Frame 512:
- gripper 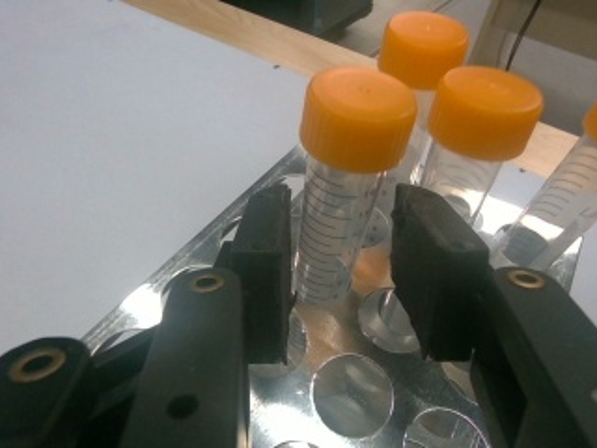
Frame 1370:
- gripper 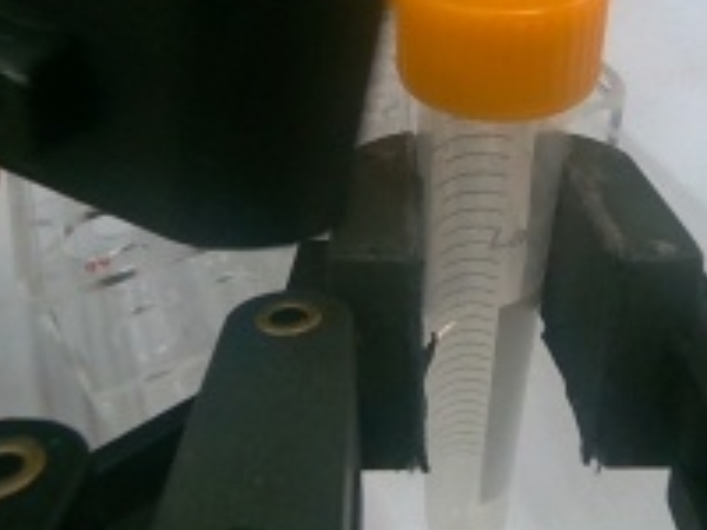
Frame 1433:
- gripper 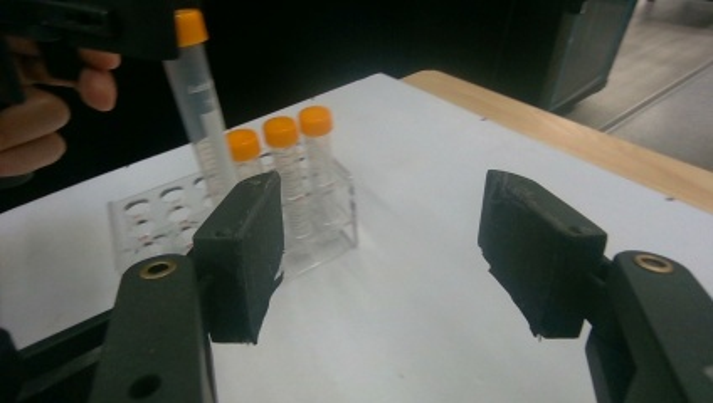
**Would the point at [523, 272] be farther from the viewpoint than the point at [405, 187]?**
no

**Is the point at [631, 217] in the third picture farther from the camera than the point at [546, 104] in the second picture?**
yes

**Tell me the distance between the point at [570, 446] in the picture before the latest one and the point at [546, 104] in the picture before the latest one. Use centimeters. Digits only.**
16.1

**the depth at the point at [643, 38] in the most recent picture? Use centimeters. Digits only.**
248.8

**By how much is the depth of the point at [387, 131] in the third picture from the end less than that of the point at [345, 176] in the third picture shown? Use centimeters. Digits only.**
18.8

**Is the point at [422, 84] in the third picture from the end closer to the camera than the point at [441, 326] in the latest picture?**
yes

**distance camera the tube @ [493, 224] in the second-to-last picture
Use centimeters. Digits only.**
7.6

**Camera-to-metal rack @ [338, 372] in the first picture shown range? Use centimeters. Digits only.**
9.8

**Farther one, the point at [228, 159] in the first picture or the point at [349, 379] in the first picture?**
point at [228, 159] in the first picture

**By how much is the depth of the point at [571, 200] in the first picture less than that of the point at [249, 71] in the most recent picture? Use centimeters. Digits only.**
85.4

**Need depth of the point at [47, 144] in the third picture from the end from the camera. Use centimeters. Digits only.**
25.7

